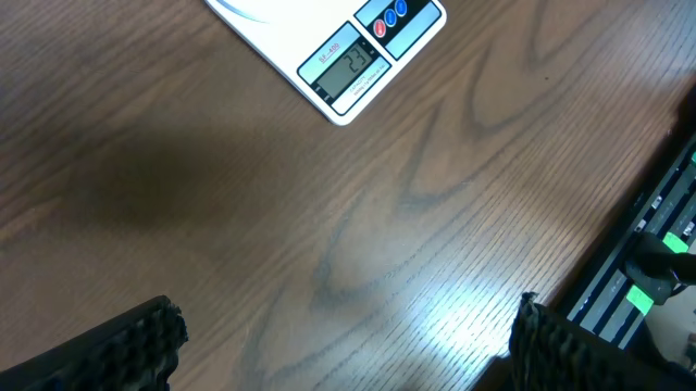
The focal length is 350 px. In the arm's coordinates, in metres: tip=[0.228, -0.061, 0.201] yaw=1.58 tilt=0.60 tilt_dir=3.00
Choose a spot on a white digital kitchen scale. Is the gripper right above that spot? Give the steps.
White digital kitchen scale: at (339, 43)
Spot straight below the gripper: (325, 268)
Gap right in the picture ≈ 0.008 m
Gap up in the picture ≈ 0.192 m
Picture right, in the arm's axes = (cos(yaw), sin(yaw)) = (cos(1.58), sin(1.58)) = (-0.009, 1.000)
Picture up, in the arm's axes = (-sin(yaw), cos(yaw)) = (-1.000, -0.009)
Move = gap right × picture right + gap up × picture up = 0.008 × (-0.009, 1.000) + 0.192 × (-1.000, -0.009) = (-0.192, 0.006) m
Goal = tip + move = (0.228, -0.061) + (-0.192, 0.006) = (0.036, -0.055) m
Length of the move = √((-0.192)² + 0.006²) = 0.192 m
Lined up (within 0.02 m)? 0.192 ≥ 0.02, so no
